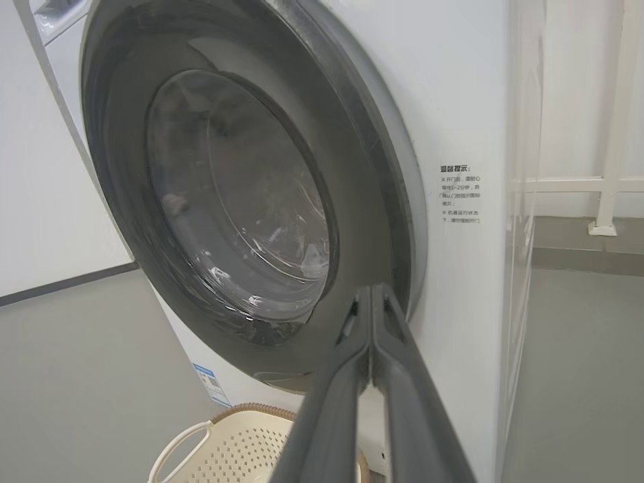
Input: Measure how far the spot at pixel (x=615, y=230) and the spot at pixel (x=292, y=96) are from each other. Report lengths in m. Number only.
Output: 1.054
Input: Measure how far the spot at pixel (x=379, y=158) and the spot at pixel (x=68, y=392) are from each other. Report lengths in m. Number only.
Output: 1.044
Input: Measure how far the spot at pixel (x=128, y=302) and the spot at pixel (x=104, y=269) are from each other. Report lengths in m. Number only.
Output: 0.393
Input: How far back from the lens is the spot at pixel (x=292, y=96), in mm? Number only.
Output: 240
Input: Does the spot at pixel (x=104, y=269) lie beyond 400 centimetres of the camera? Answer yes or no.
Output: no
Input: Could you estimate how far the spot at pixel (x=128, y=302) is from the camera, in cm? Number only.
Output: 128.4
